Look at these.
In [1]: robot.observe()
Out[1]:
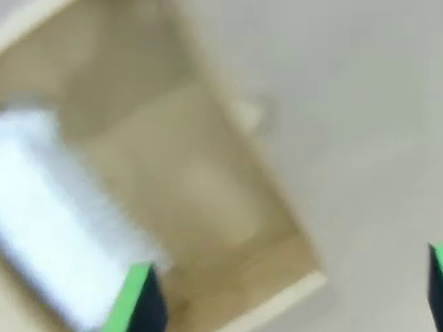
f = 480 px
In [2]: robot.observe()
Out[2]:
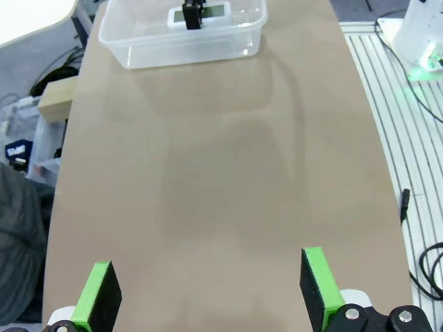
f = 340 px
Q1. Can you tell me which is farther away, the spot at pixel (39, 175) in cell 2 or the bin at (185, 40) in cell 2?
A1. I'd go with the spot at pixel (39, 175) in cell 2.

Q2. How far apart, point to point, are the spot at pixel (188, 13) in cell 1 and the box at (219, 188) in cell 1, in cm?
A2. Just about 13.3 cm.

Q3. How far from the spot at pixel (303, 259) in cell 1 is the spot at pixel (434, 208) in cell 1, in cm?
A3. 14.9 cm or so.

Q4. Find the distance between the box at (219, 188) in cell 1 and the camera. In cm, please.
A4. Roughly 37.4 cm.

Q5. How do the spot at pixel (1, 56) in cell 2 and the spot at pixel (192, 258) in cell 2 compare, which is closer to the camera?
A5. The spot at pixel (192, 258) in cell 2 is nearer the lens.

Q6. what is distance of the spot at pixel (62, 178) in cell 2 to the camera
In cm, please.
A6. Maybe 58.7 cm.

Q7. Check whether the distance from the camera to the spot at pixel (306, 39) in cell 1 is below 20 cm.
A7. No.

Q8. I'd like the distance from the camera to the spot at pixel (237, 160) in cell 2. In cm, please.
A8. Looks like 56.3 cm.

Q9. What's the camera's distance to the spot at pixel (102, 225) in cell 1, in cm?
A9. Depth: 31.2 cm.

